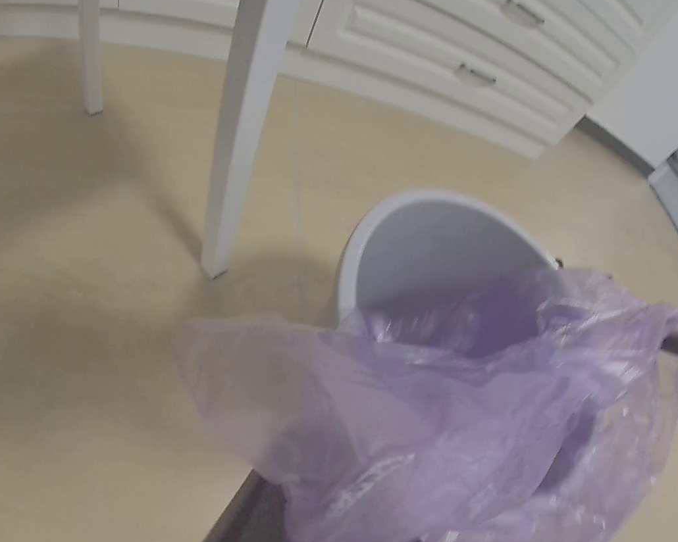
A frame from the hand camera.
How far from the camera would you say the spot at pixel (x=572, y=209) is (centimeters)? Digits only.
94.2
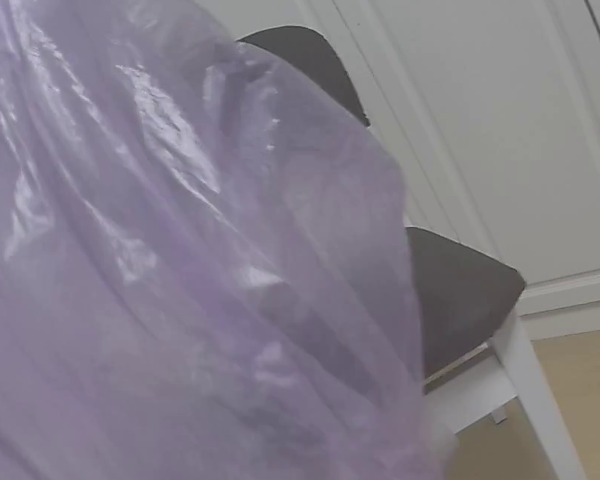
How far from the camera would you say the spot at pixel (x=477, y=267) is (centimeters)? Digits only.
26.3
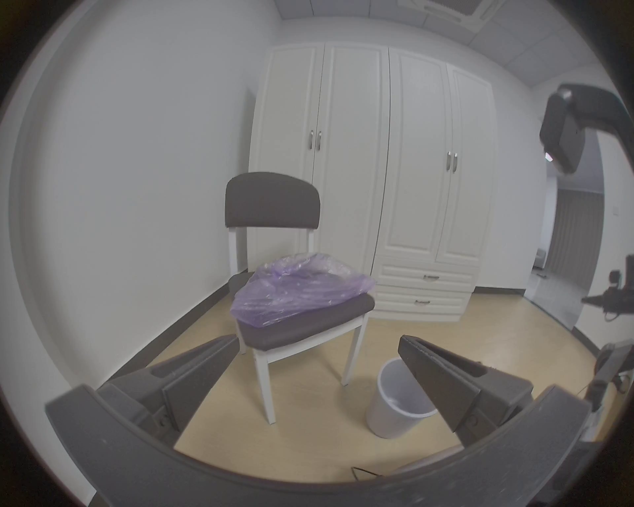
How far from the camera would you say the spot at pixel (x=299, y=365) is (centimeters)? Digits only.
70.4
